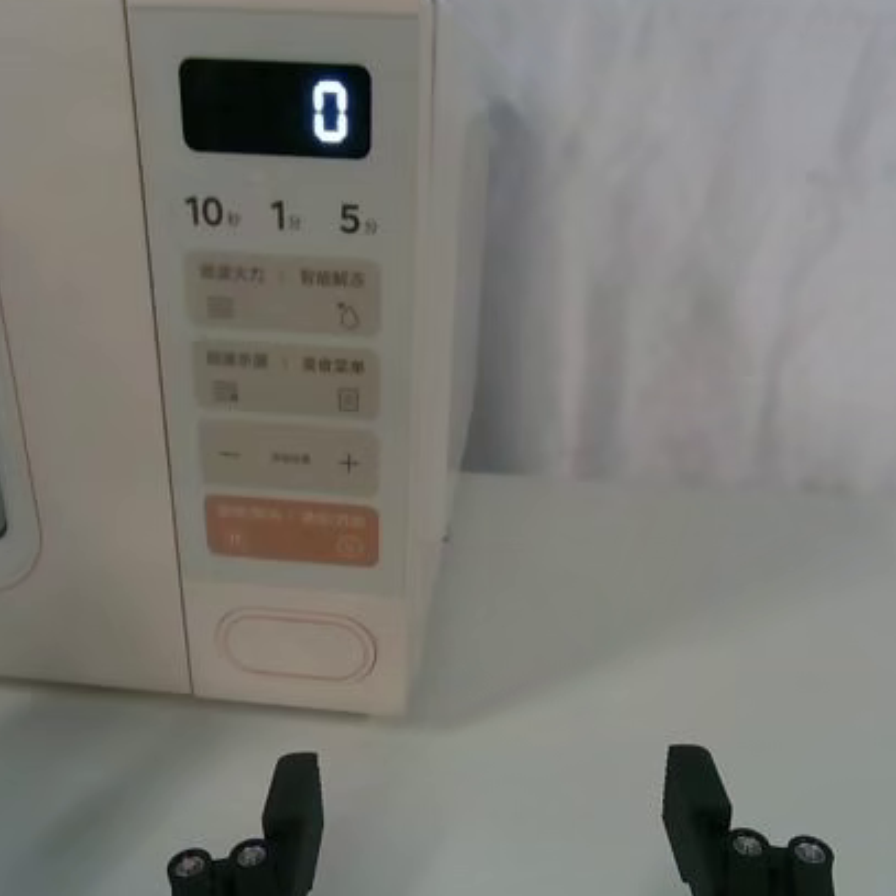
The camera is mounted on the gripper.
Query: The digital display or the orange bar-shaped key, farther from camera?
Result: the orange bar-shaped key
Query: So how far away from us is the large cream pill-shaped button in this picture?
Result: 12.1 in
